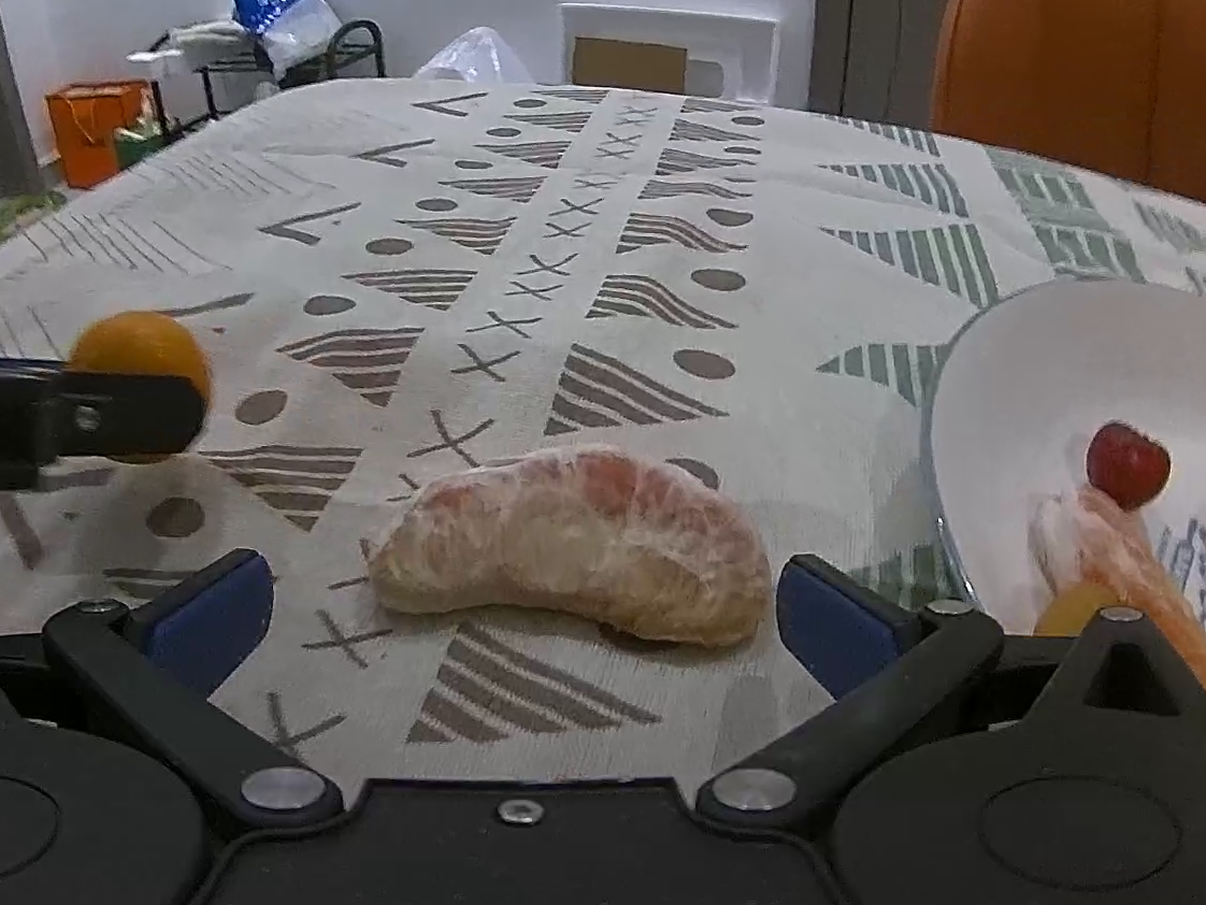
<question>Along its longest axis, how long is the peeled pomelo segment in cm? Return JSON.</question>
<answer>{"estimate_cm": 8.4}</answer>
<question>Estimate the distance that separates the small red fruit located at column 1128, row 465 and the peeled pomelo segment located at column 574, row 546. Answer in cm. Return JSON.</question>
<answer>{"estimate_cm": 14.6}</answer>
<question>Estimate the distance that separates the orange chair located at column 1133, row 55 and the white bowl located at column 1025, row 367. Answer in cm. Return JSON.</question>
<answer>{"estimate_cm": 56.5}</answer>
